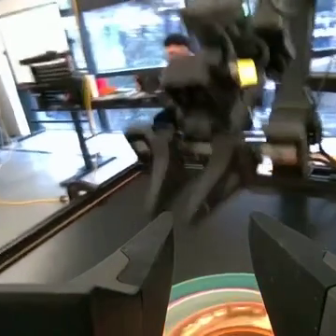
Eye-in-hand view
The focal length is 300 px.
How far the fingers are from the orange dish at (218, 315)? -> 21.3 centimetres
